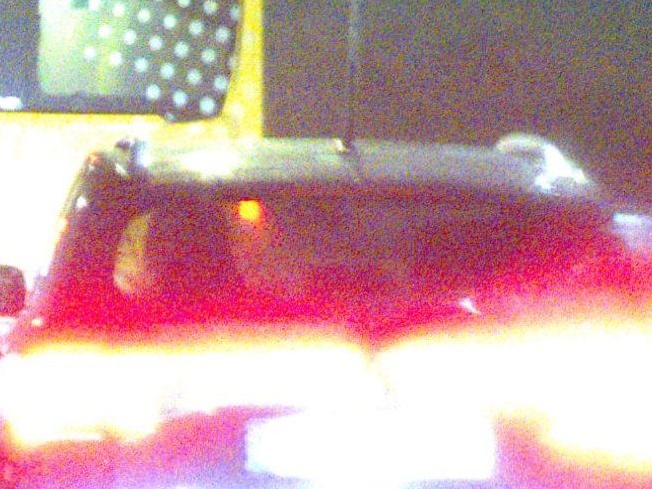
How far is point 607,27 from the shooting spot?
22.6 ft

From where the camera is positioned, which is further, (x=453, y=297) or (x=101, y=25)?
(x=101, y=25)

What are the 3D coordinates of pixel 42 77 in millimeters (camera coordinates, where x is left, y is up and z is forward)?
(1814, 1063, 21989)

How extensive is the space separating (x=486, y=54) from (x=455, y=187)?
0.95 feet

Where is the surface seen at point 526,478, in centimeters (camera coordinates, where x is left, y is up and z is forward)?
(-41, -47, 694)

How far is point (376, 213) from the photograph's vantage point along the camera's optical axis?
7.11 m

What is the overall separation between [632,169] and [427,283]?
0.48 meters

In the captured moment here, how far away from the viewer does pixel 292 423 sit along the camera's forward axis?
6926 millimetres

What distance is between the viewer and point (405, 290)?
6.98 m

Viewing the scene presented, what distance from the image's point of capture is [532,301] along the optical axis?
698 cm

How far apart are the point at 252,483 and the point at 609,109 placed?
104cm

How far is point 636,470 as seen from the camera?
697 centimetres

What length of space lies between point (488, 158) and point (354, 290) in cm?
43

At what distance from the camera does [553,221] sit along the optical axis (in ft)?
22.9

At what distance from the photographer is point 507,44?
6.85 meters

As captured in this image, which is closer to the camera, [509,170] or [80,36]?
[509,170]

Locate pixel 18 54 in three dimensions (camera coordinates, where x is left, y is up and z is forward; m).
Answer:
(1.97, 1.21, 21.94)

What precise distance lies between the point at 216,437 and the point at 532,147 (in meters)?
0.86

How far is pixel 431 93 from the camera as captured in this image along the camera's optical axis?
7.02 meters

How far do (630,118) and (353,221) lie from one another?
66 cm

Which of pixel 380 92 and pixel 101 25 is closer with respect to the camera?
pixel 380 92
